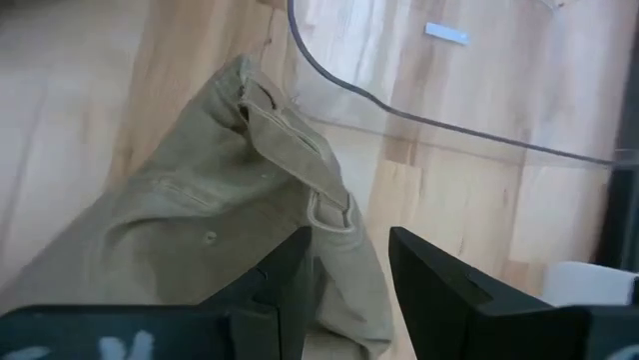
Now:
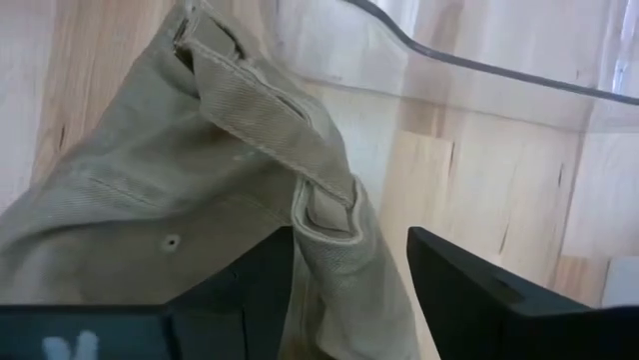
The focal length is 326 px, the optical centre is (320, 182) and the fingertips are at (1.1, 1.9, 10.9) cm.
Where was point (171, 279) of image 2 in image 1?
[222, 263]
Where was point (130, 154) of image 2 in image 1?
[193, 170]
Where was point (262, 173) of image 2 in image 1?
[280, 187]
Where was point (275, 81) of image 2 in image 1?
[294, 123]
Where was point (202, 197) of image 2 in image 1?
[241, 202]
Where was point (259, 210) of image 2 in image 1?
[274, 215]
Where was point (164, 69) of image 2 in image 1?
[209, 109]
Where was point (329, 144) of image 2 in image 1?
[332, 170]
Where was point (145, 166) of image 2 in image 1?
[203, 179]
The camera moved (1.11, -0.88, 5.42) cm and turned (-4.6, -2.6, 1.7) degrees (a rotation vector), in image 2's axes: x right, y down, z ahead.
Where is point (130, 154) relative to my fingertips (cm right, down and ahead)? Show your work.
Same point in image 1: (193, 170)
Lens distortion: small
With the camera's turn undone = (193, 170) rotated by (4.6, 2.6, -1.7) degrees = (208, 148)
Disparity in x = 208 - 130 = 78 px
Pixels from centre = 208 - 320 = -112 px
Depth = (focal length * move right - pixels from centre * move ahead) / disparity = (326 * 1.11 - (-112) * 5.42) / 78 = (361.86 - (-607.04)) / 78 = 968.9 / 78 = 12.4 cm
Right of the camera = (x - centre x) * depth / focal length = (130 - 320) * 12.4 / 326 = -7.2 cm
Down from the camera = (y - centre y) * depth / focal length = (154 - 182) * 12.4 / 326 = -1.1 cm
Offset = (right, down, depth) - fingertips = (-7.2, -1.1, 12.4) - (1.1, 1.9, 10.9) = (-8.3, -3.0, 1.5) cm
Between the fingers? no
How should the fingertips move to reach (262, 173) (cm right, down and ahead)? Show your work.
Same point in image 1: (280, 187)
Lens distortion: small
With the camera's turn undone = (280, 187) rotated by (4.6, 2.6, -1.7) degrees = (295, 162)
Disparity in x = 295 - 262 = 33 px
Pixels from centre = 295 - 320 = -25 px
Depth = (focal length * move right - pixels from centre * move ahead) / disparity = (326 * 1.11 - (-25) * 5.42) / 33 = (361.86 - (-135.5)) / 33 = 497.36 / 33 = 15.1 cm
Right of the camera = (x - centre x) * depth / focal length = (262 - 320) * 15.1 / 326 = -2.7 cm
Down from the camera = (y - centre y) * depth / focal length = (173 - 182) * 15.1 / 326 = -0.4 cm
Offset = (right, down, depth) - fingertips = (-2.7, -0.4, 15.1) - (1.1, 1.9, 10.9) = (-3.8, -2.3, 4.2) cm
Between the fingers? no
